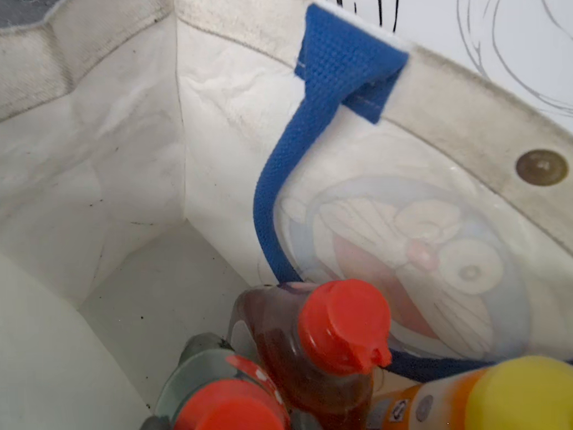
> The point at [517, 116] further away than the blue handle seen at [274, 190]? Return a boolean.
false
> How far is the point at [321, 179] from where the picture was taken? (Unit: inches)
roughly 7.4 inches
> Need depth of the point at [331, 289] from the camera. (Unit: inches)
roughly 5.1 inches
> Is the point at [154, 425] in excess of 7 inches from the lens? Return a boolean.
false
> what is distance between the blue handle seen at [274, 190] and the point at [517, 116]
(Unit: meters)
roughly 0.106 meters
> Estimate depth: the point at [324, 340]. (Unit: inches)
roughly 5.1 inches
